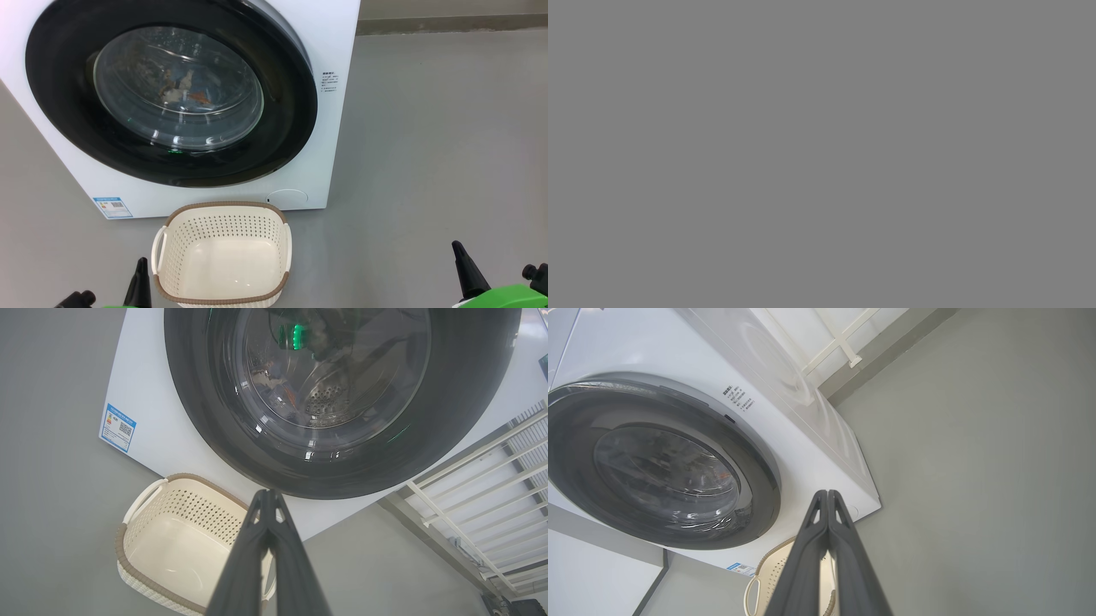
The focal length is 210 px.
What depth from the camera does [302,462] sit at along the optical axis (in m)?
0.405

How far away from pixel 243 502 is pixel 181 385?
0.309 meters

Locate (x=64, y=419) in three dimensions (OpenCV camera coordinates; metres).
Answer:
(-0.506, -0.133, 0.479)

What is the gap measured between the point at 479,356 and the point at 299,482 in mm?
323

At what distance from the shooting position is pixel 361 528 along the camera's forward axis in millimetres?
1122

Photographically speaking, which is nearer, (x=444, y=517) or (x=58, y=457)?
(x=58, y=457)

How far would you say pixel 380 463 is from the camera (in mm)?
373

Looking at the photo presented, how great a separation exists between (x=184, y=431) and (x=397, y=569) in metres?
1.230

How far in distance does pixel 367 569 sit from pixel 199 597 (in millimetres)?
772

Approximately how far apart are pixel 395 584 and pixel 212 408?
115.5cm

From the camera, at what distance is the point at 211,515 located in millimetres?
522

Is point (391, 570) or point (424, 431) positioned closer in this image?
point (424, 431)

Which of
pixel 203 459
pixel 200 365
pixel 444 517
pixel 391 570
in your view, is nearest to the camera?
pixel 200 365

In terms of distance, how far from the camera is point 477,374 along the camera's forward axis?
0.888ft

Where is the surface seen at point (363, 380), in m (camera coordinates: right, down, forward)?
(0.159, -0.169, 0.369)

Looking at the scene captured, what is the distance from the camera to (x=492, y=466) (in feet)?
4.508

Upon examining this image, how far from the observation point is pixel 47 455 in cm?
41.8

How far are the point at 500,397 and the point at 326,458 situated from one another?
11.68 inches

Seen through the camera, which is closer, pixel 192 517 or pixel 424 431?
pixel 424 431

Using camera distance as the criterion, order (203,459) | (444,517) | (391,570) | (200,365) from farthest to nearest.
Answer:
(444,517)
(391,570)
(203,459)
(200,365)

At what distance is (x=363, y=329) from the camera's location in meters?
0.317

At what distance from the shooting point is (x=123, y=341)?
346mm

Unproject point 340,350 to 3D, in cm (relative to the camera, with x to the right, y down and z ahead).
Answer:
(11.3, -21.2, 34.8)
